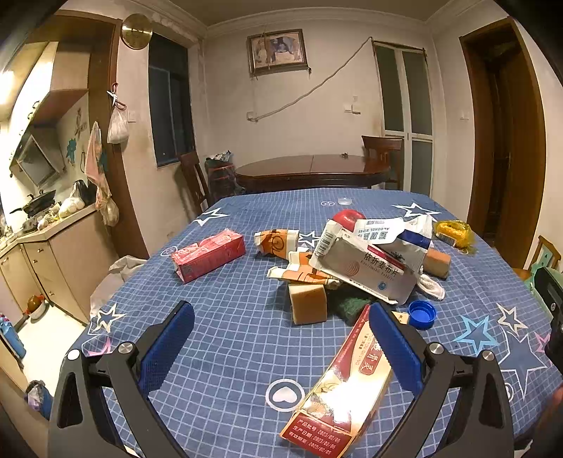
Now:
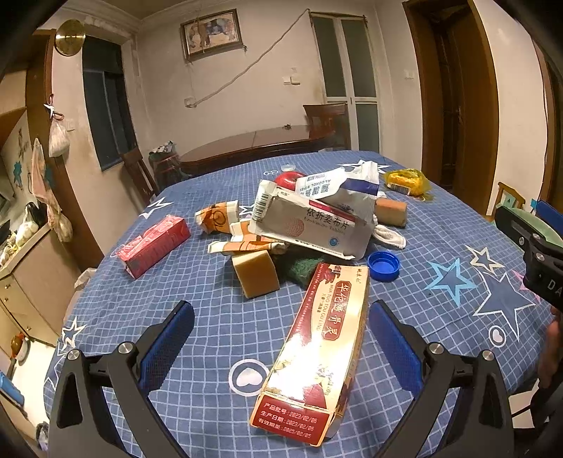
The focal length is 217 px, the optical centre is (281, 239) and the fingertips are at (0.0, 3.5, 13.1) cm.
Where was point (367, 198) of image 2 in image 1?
[419, 250]
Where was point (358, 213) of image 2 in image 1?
[407, 262]
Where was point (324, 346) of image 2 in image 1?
[359, 378]
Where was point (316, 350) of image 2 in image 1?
[351, 381]
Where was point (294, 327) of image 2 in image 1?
[336, 359]
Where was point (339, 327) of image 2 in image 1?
[375, 364]
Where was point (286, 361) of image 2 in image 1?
[324, 387]
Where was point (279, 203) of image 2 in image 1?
[341, 244]
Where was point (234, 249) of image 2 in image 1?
[292, 279]
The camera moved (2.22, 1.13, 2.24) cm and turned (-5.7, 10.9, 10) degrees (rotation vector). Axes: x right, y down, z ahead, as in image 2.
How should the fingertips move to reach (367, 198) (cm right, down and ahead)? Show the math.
In image 1: (419, 250)
Lens distortion: too large to triangulate
Depth by eye: about 22.8 cm
Right of the camera: about 9.7 cm
Down from the camera: about -4.7 cm
Offset = (right, down, depth) - fingertips = (9.7, -4.7, 22.8) - (0.0, 3.5, 13.1) = (9.7, -8.2, 9.7) cm
Between the fingers? no
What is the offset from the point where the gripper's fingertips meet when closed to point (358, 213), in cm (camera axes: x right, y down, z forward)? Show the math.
In image 1: (407, 262)
Lens distortion: too large to triangulate
Depth by eye: about 24.5 cm
Right of the camera: about 9.1 cm
Down from the camera: about -3.1 cm
Offset = (right, down, depth) - fingertips = (9.1, -3.1, 24.5) - (0.0, 3.5, 13.1) = (9.1, -6.6, 11.4) cm
Between the fingers? no
